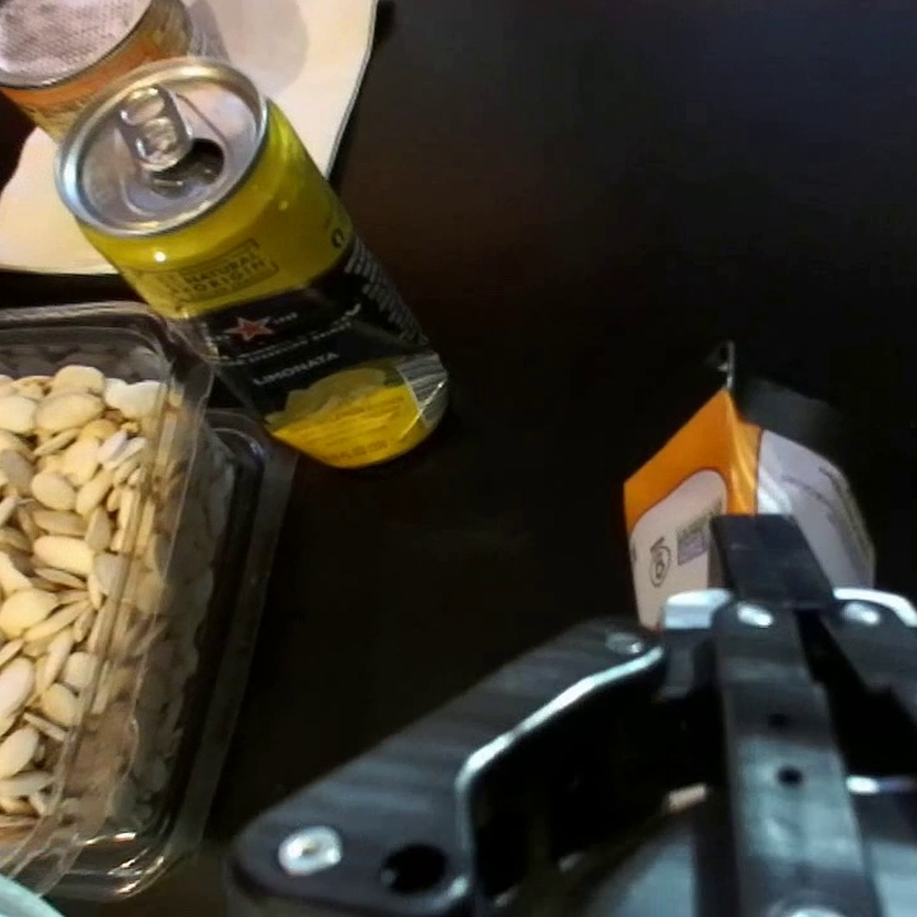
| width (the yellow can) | 0.055 meters |
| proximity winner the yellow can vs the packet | the packet |
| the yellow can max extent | 0.147 meters |
